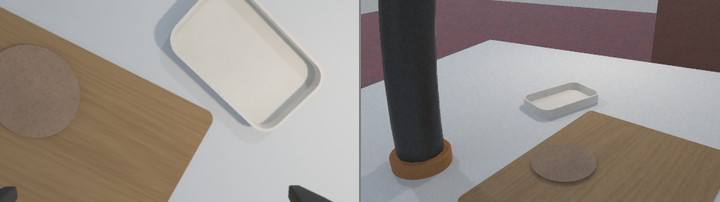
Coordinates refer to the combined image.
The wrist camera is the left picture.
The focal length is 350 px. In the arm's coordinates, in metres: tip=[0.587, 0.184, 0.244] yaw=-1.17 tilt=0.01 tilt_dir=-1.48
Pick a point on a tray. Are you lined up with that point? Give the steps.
Tray: pixel (247, 59)
Going straight down, the gripper lands at: (169, 67)
Error right in the image ~ 0.078 m
Error up in the image ~ 0.008 m
Image right, in the arm's axes = (cos(yaw), sin(yaw)) = (cos(-1.17), sin(-1.17)) = (0.390, -0.921)
Image up, in the arm's axes = (-sin(yaw), cos(yaw)) = (0.921, 0.390)
Move = error right * image right + error up * image up = 0.078 * (0.390, -0.921) + 0.008 * (0.921, 0.390) = (0.038, -0.069) m
Goal = tip + move = (0.587, 0.184) + (0.038, -0.069) = (0.625, 0.115) m
Distance to move = sqrt(0.038**2 + (-0.069)**2) = 0.079 m
Lined up (within 0.02 m)? 0.079 >= 0.02, so no
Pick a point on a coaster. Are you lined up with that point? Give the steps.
Coaster: pixel (37, 91)
Going straight down, the gripper lands at: (169, 67)
Error right in the image ~ -0.136 m
Error up in the image ~ -0.023 m
Image right, in the arm's axes = (cos(yaw), sin(yaw)) = (cos(-1.17), sin(-1.17)) = (0.390, -0.921)
Image up, in the arm's axes = (-sin(yaw), cos(yaw)) = (0.921, 0.390)
Move = error right * image right + error up * image up = -0.136 * (0.390, -0.921) + (-0.023) * (0.921, 0.390) = (-0.074, 0.116) m
Goal = tip + move = (0.587, 0.184) + (-0.074, 0.116) = (0.513, 0.300) m
Distance to move = sqrt((-0.074)**2 + 0.116**2) = 0.138 m
Lined up (within 0.02 m)? 0.138 >= 0.02, so no
